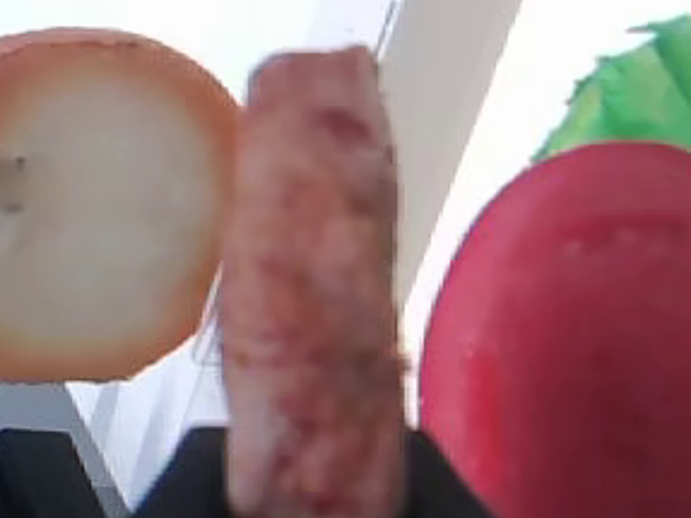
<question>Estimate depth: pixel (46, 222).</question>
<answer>282 mm</answer>
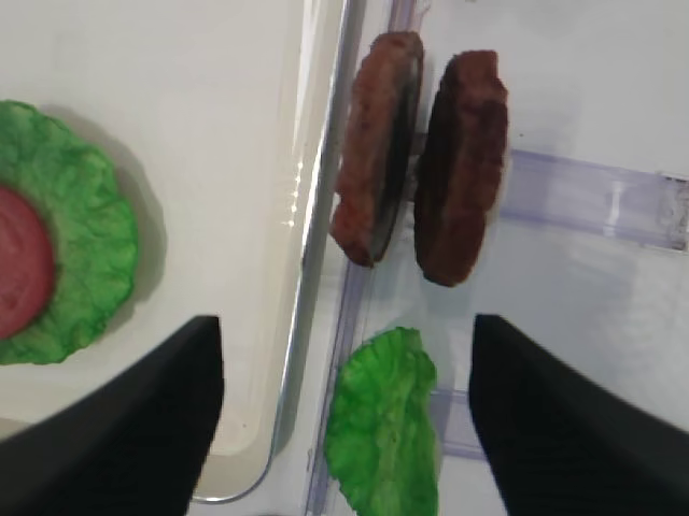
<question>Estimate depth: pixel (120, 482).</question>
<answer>71 mm</answer>
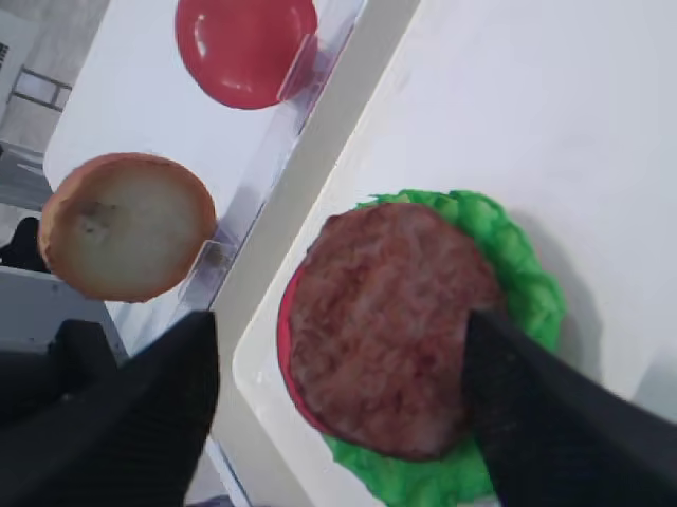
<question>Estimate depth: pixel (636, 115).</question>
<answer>179 mm</answer>
